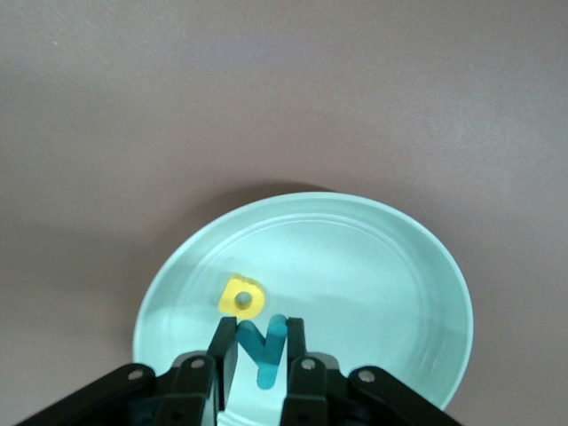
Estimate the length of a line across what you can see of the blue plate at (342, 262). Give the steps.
True span ≈ 17.7 cm
Opposite edges: (158, 273), (471, 310)
Span in pixels = √((471 − 158)² + (310 − 273)²) = 315 px
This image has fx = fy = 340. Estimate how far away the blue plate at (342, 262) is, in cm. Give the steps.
Depth = focal length × true span ÷ span in pixels = 340 × 17.7 ÷ 315 = 19.1 cm
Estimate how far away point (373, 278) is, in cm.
20.9
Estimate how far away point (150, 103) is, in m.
0.177
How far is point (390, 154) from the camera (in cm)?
19.7
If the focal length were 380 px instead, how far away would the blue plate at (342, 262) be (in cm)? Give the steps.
Depth = focal length × true span ÷ span in pixels = 380 × 17.7 ÷ 315 = 21.4 cm
